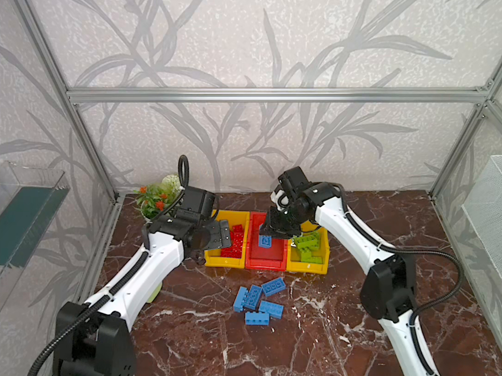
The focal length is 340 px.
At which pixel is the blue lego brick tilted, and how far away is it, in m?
(250, 300), 0.944 m
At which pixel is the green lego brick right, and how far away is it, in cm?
(308, 257), 102.8 cm
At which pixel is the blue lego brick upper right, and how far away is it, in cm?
(272, 287), 96.6 cm
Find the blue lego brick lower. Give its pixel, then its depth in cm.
(257, 318), 90.6 cm
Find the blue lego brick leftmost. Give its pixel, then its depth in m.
(242, 291), 0.952 m
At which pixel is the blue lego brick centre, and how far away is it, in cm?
(275, 310), 93.2 cm
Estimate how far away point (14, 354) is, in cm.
78.8
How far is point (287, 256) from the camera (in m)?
0.985
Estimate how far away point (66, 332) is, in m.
0.419
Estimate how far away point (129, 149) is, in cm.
112.7
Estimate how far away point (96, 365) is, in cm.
44.5
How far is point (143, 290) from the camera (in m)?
0.515
